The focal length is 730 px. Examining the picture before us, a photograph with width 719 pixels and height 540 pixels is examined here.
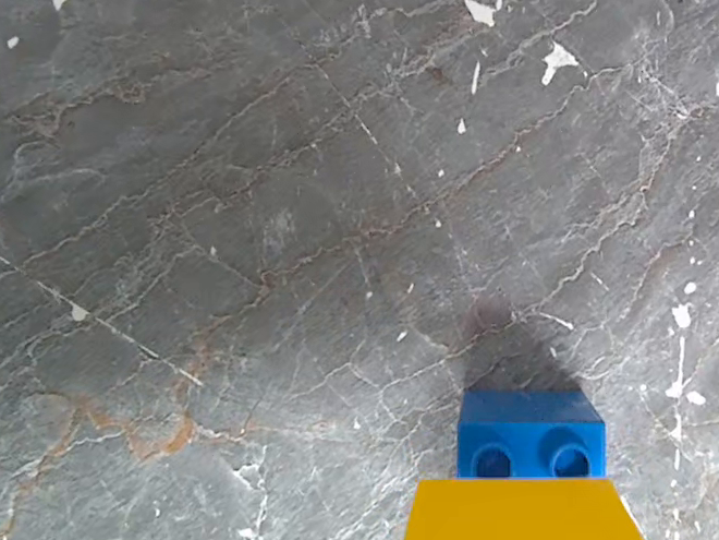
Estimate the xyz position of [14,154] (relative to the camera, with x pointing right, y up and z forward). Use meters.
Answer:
(-0.086, 0.030, 0.216)

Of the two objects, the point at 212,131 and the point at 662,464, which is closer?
the point at 662,464

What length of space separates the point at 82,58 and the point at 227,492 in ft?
0.37

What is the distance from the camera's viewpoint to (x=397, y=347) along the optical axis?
0.651ft

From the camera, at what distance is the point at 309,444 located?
20.3cm

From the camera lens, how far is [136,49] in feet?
0.69

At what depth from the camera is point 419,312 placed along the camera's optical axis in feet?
0.65

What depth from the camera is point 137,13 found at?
0.21 metres

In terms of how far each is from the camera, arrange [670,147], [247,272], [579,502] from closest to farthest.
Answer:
[579,502] → [670,147] → [247,272]

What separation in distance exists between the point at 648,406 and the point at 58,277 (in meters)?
0.16

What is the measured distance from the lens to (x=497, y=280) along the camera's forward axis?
0.636 ft

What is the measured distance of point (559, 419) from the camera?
0.16 metres

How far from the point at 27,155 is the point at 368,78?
90 millimetres

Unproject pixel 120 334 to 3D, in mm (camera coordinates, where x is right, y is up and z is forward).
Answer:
(-58, -14, 211)

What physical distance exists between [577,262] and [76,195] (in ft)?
0.44

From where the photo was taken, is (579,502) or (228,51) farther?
(228,51)

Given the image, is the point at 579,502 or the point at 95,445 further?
the point at 95,445

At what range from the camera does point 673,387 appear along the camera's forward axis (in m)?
0.19

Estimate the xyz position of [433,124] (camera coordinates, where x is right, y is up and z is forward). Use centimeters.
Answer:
(2.1, 3.7, 19.7)

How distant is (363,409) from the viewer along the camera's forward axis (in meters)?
0.20

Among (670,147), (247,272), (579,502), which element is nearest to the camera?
(579,502)

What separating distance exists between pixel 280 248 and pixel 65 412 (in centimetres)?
6.6

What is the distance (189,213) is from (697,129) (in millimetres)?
138
